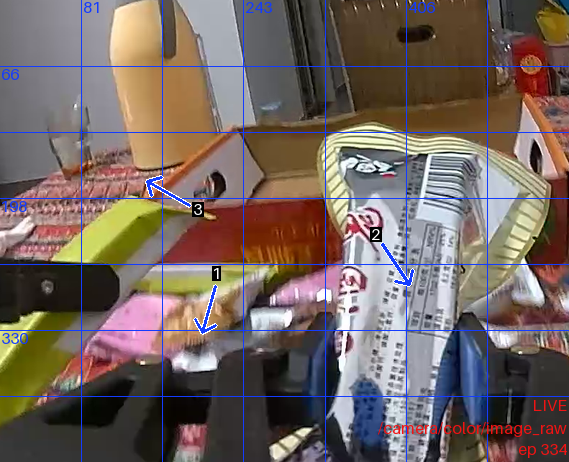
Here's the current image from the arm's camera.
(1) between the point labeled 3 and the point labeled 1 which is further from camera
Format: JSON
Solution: {"answer": "point labeled 3"}
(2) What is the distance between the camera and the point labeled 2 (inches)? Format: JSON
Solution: {"answer_in": 5.1}
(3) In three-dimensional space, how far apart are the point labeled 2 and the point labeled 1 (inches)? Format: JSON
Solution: {"answer_in": 7.2}
